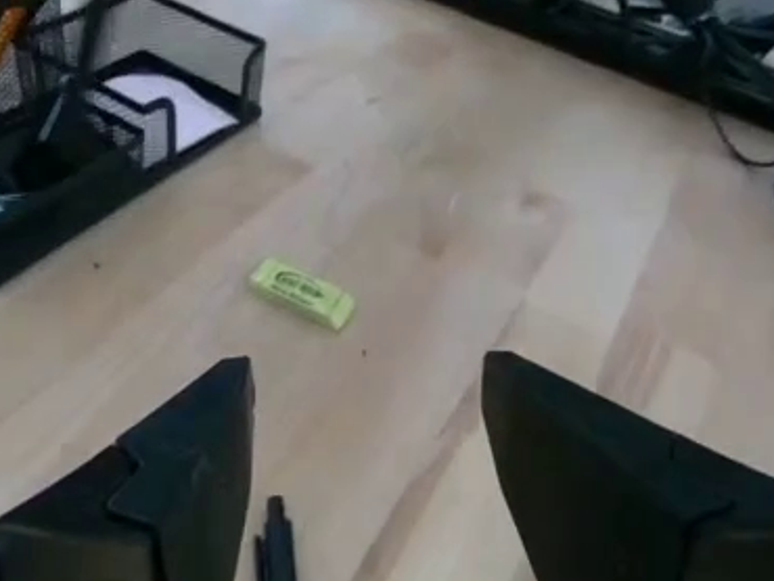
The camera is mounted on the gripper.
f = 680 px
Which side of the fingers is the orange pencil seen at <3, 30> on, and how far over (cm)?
Left 14.8 centimeters.

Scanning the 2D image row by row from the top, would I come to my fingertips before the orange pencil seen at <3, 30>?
No.

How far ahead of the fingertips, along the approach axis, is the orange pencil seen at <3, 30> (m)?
0.231 meters.

